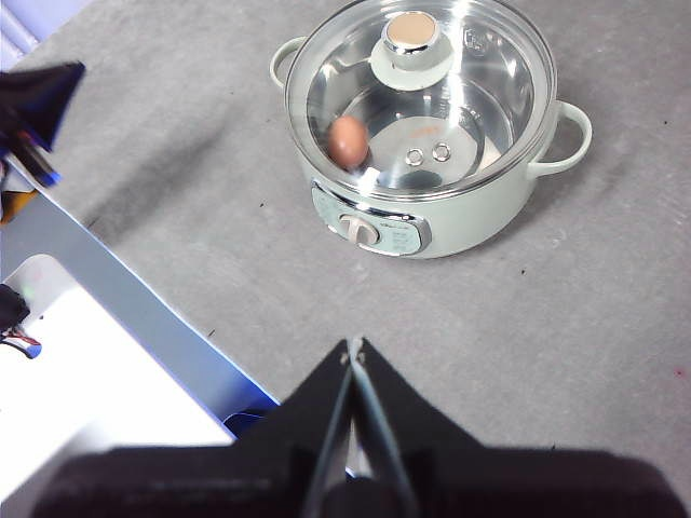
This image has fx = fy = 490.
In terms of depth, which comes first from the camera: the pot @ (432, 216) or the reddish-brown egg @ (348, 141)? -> the pot
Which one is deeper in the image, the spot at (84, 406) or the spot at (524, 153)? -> the spot at (84, 406)
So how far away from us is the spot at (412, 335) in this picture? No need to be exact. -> 48 centimetres
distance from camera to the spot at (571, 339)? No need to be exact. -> 46 centimetres
